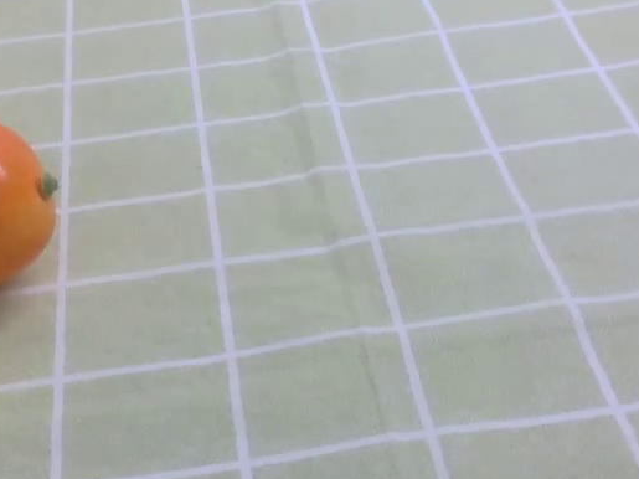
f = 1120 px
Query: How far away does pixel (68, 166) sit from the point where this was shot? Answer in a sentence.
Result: Pixel (68, 166) sits 0.384m from the camera.
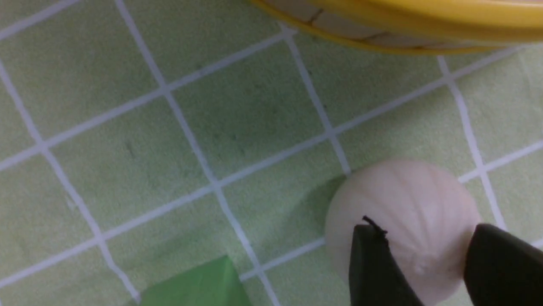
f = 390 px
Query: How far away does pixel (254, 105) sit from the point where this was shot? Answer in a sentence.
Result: Pixel (254, 105) sits 0.146m from the camera.
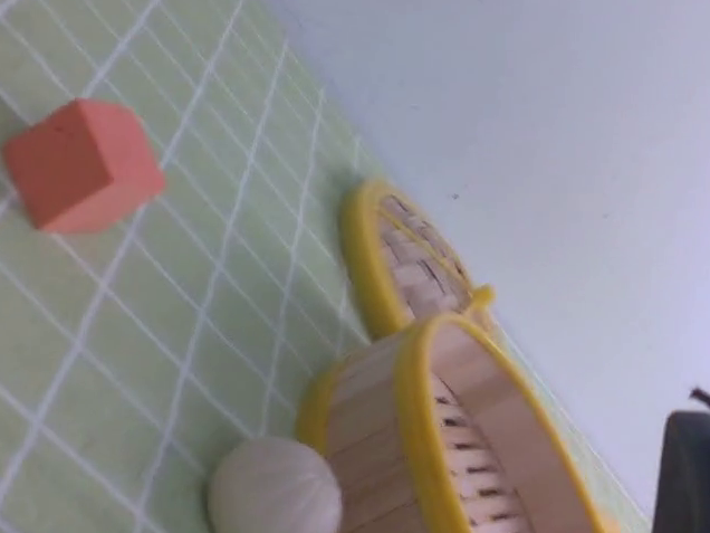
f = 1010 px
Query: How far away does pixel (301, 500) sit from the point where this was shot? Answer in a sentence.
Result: Pixel (301, 500) sits 0.361m from the camera.
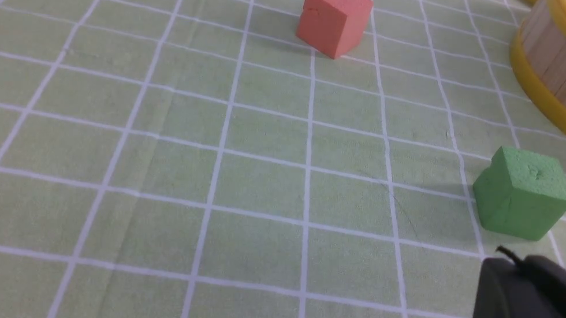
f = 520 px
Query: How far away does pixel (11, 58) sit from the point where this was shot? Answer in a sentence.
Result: Pixel (11, 58) sits 0.287m from the camera.
